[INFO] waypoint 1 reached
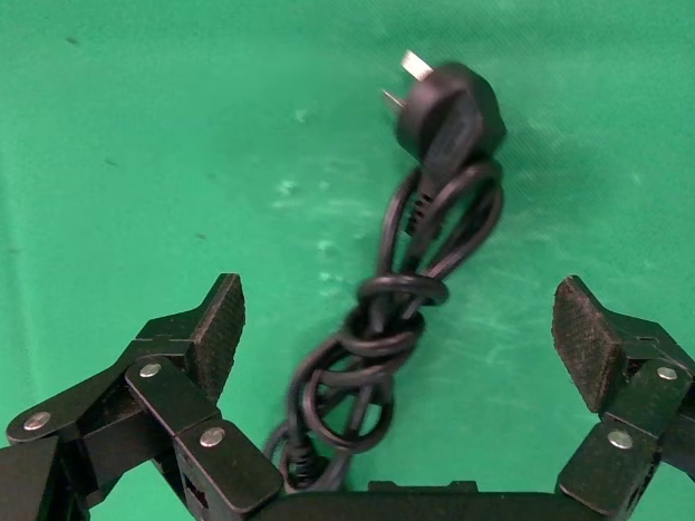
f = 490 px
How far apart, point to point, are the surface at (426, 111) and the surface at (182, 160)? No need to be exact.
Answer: Around 117 mm.
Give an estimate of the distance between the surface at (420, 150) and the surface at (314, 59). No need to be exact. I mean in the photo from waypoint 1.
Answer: The distance is about 65 mm.
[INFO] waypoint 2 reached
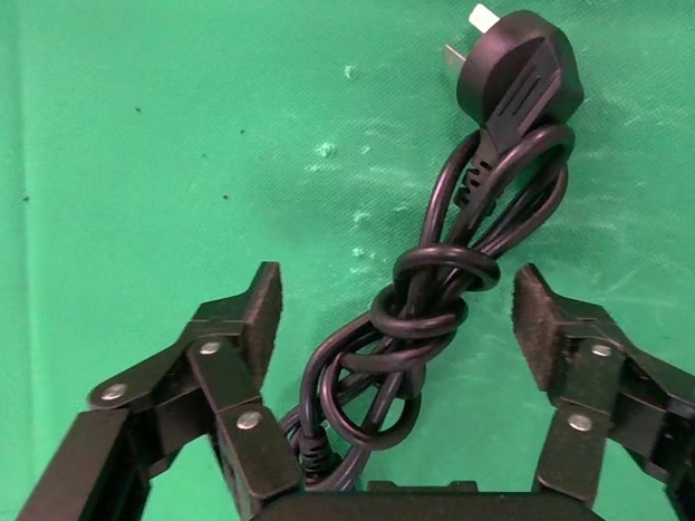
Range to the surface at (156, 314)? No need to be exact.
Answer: Somewhere near 237 mm.
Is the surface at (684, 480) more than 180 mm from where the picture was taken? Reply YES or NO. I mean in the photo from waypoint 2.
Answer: NO
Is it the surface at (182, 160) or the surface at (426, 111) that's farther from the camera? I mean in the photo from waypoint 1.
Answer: the surface at (182, 160)
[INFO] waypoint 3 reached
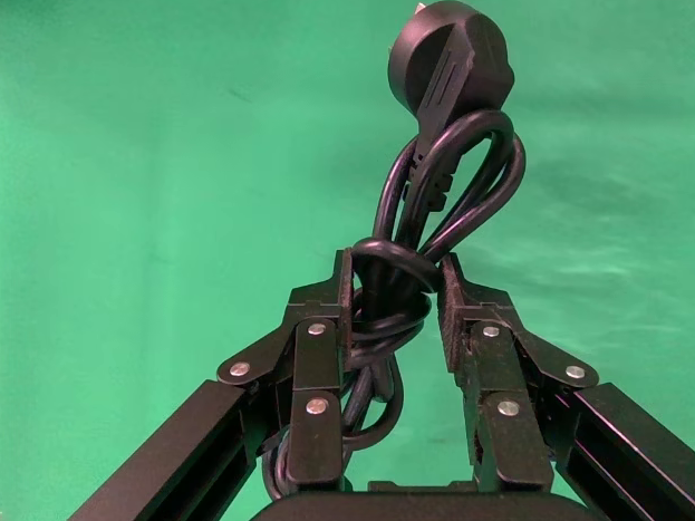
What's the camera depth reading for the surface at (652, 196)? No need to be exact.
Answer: The depth is 231 mm.
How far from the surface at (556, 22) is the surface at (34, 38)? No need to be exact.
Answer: ~308 mm
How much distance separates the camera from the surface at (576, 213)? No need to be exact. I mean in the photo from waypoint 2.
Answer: Maybe 184 mm.
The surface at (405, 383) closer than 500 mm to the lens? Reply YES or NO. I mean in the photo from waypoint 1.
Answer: YES
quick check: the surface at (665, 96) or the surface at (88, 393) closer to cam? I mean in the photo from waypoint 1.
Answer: The surface at (88, 393), I think.
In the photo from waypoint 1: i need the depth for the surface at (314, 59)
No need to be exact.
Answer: The camera is 204 mm from the surface at (314, 59).
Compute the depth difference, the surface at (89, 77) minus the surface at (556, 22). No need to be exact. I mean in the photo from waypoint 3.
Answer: Roughly 73 mm.
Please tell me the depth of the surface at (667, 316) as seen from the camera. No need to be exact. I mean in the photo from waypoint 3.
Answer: It's 236 mm away.
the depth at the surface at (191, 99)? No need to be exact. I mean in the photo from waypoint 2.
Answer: Approximately 208 mm.
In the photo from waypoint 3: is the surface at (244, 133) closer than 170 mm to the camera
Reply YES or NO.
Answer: NO
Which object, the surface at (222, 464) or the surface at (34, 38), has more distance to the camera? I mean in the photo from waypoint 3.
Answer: The surface at (34, 38) is farther.
